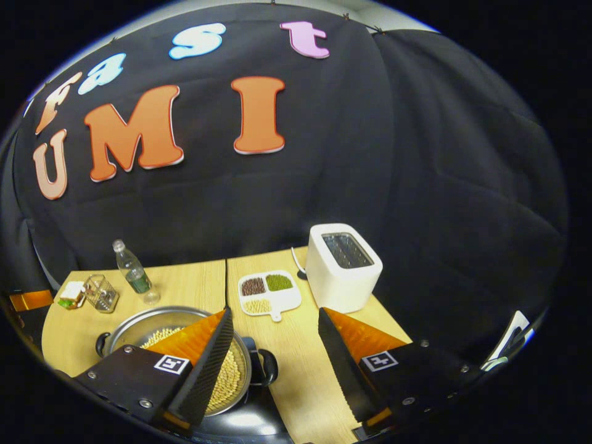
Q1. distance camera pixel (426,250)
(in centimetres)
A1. Roughly 62.9 centimetres from the viewpoint.

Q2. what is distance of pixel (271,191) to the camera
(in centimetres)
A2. I'd estimate 54.4 centimetres.

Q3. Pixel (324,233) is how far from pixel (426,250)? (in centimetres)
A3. roughly 47.3 centimetres

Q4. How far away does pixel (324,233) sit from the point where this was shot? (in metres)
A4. It's 0.471 metres away.

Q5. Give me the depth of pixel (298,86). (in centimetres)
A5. I'd say 40.2 centimetres.

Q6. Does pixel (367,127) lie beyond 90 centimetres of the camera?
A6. no

